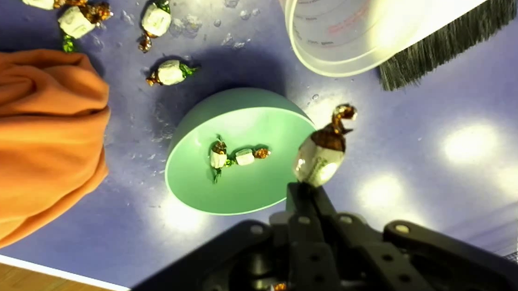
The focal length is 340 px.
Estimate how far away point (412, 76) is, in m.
0.392
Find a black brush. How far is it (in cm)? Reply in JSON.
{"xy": [447, 46], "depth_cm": 37.1}
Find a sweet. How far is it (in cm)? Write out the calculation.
Pixel: (320, 160)
Edge pixels: (302, 181), (354, 107)
Apparent size = sqrt((354 - 302)^2 + (181 - 107)^2) = 90 px
Real size ≈ 3.9 cm
Distance from the camera = focal length * real size / apparent size = 340 * 3.9 / 90 = 14.7 cm
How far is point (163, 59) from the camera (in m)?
0.321
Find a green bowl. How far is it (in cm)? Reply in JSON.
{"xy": [239, 197], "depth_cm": 42.9}
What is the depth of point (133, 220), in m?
0.510
